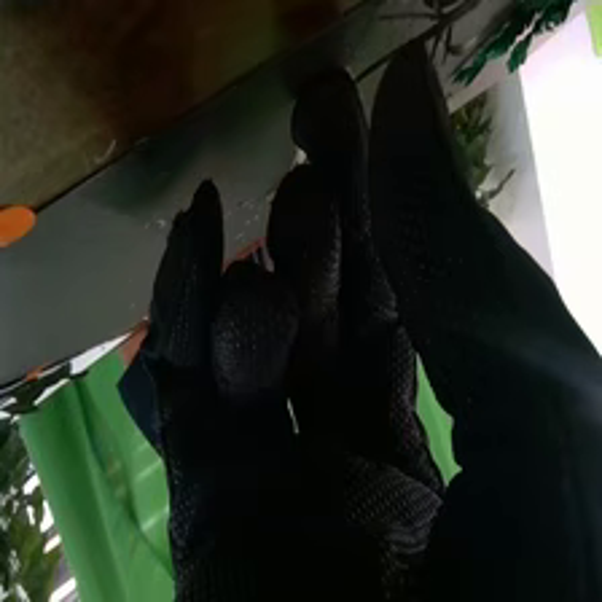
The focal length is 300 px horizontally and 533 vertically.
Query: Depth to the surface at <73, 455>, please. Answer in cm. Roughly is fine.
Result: 123cm
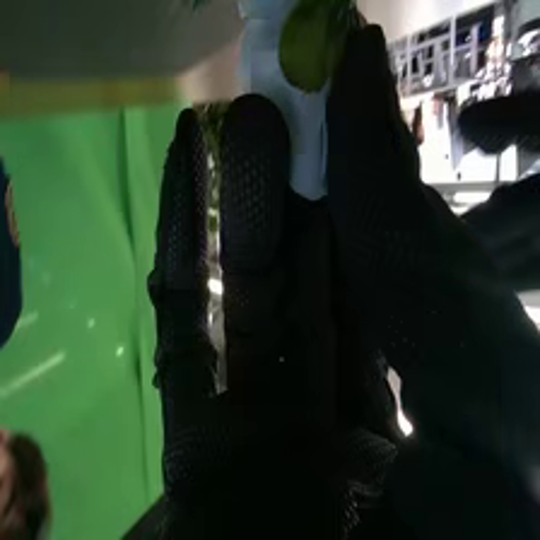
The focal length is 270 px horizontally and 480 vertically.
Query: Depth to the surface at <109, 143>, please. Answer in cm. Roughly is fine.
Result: 114cm
